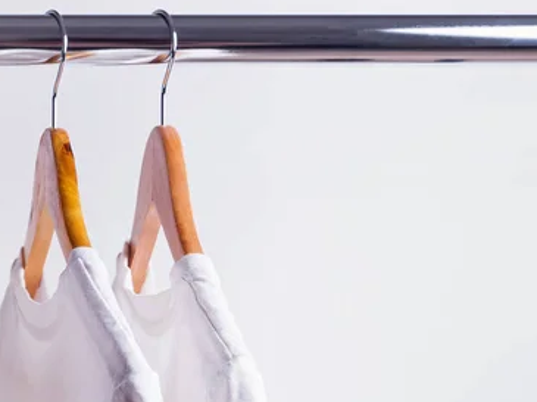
In this picture, how far from the camera is the light wood grain hanger at x=55, y=192? [inches] Answer in JSON.
Answer: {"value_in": 40.9}
